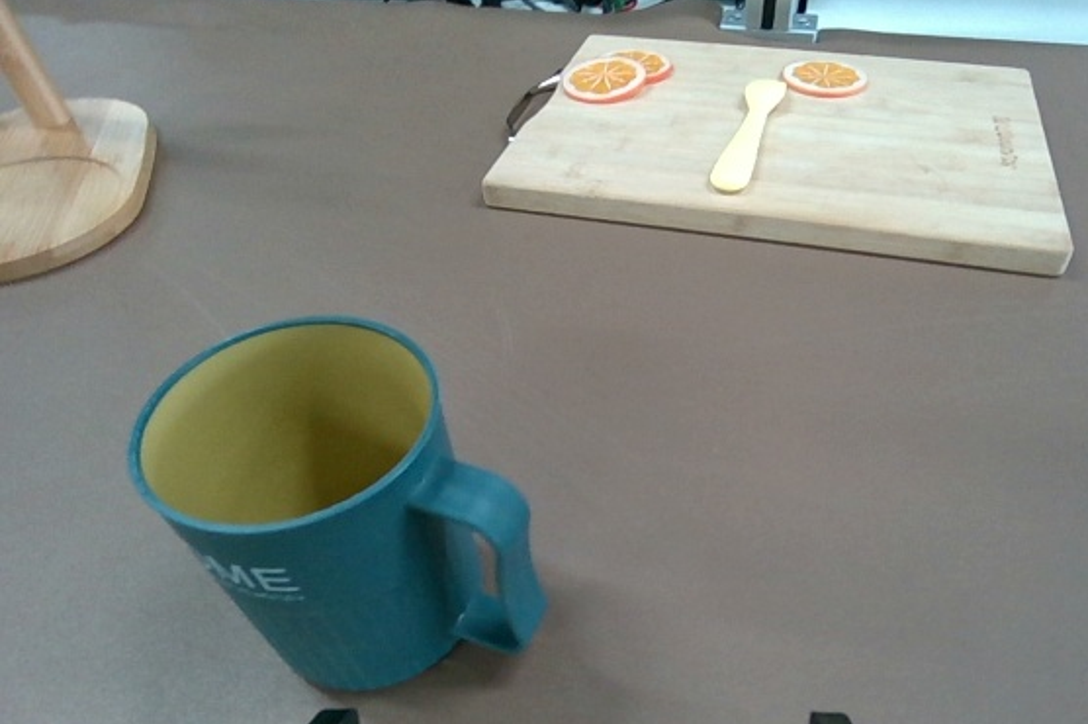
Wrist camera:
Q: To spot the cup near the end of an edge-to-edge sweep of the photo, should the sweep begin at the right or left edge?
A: right
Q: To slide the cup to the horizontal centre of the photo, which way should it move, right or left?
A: right
